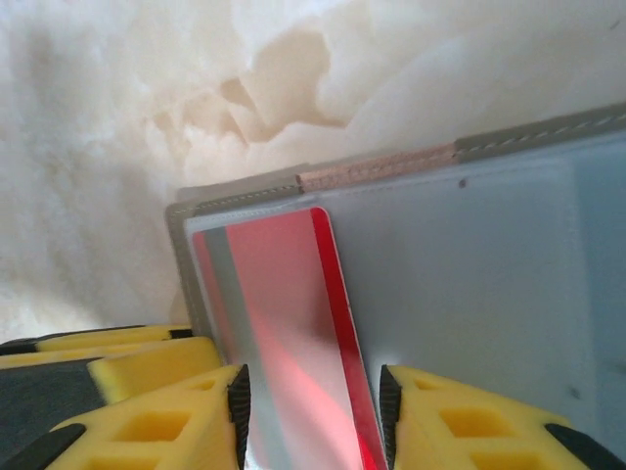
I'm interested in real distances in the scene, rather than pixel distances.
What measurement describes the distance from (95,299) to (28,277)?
0.08 m

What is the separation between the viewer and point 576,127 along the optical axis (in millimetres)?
74

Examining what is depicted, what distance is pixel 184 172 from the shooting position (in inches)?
5.49

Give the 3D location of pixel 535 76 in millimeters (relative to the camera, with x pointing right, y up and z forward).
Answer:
(44, 32, 75)

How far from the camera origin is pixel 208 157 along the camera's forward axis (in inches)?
5.14

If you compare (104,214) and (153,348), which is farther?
(104,214)

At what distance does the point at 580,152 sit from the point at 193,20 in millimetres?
114

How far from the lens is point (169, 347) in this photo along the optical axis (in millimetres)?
114

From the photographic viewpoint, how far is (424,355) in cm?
9.4

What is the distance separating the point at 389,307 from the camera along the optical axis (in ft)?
0.31

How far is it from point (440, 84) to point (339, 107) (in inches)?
1.02

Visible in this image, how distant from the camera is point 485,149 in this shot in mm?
83

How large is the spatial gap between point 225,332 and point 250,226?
0.04 metres

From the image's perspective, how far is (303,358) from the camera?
113mm

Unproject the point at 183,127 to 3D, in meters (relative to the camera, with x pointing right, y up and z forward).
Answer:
(-0.045, 0.039, 0.134)

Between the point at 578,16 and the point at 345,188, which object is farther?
the point at 345,188

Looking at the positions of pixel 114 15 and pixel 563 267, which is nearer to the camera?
pixel 563 267

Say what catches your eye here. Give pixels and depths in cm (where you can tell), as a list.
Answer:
- red card (284, 313): 11.3 cm
- clear sleeve (469, 293)
